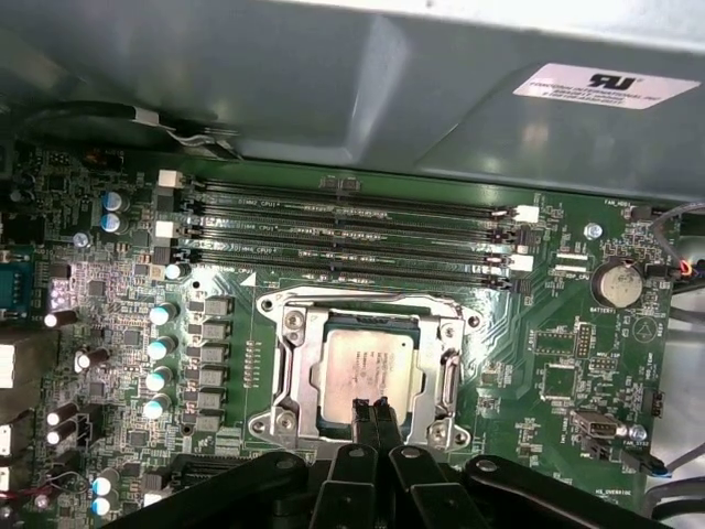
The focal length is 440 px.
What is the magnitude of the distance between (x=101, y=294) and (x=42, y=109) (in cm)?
8.9

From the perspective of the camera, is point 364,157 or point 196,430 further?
point 196,430

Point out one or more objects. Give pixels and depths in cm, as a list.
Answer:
- cpu (368,366): 19.5 cm
- motherboard (574,364): 20.9 cm

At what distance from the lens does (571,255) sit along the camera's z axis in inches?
8.05

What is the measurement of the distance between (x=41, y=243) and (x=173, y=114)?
0.093 m

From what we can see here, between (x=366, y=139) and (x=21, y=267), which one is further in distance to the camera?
(x=21, y=267)

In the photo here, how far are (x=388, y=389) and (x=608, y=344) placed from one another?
110 millimetres

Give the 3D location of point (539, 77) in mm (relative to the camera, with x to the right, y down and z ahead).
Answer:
(38, -39, 86)

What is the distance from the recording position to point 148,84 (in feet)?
0.401

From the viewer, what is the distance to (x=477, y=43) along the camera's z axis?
0.075 metres

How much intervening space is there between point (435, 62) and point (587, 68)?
28mm

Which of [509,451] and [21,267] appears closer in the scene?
[21,267]

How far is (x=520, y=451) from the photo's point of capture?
21.0 cm

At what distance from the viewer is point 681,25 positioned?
6.9 centimetres

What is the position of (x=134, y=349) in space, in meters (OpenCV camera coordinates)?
(-0.097, 0.035, 0.196)

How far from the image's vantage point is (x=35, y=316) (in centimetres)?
19.2

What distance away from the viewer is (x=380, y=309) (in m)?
0.198

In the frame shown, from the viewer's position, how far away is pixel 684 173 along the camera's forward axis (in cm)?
15.4
